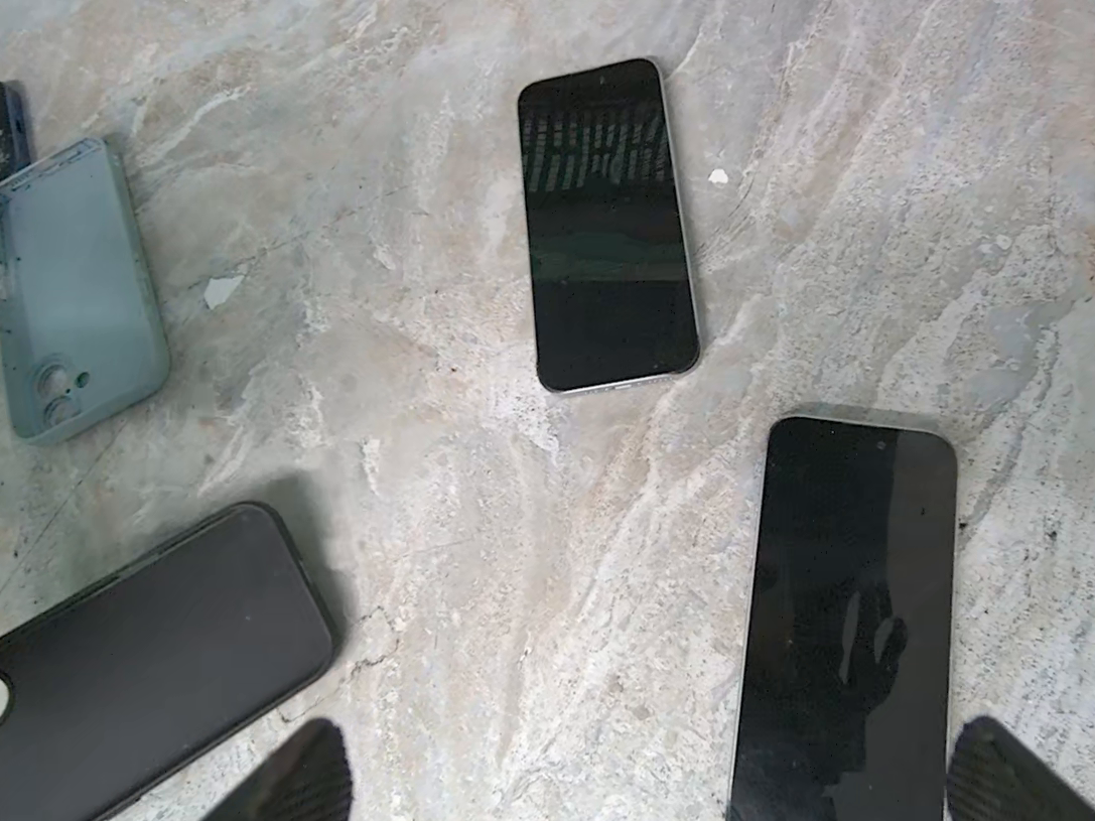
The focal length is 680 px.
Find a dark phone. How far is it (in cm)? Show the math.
Location: (149, 666)
Opposite edges: (35, 618), (143, 791)
Apparent span = sqrt((143 - 35)**2 + (791 - 618)**2) = 204 px
True span ~ 7.7 cm
Distance from the camera = focal length * true span / apparent span = 680 * 7.7 / 204 = 25.7 cm
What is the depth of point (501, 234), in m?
0.320
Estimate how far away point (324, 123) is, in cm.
35.4
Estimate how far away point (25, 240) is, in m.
0.360
